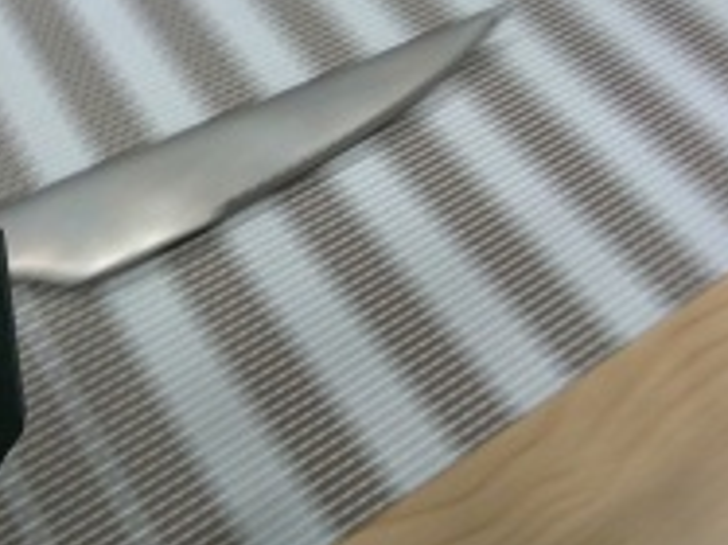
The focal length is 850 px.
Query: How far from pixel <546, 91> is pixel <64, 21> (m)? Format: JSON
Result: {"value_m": 0.100}
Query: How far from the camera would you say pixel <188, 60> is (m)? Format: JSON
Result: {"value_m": 0.169}
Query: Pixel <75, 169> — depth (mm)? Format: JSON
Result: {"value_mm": 155}
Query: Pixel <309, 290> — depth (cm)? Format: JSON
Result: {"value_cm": 14.5}
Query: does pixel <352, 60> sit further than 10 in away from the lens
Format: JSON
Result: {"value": false}
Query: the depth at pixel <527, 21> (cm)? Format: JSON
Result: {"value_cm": 17.8}
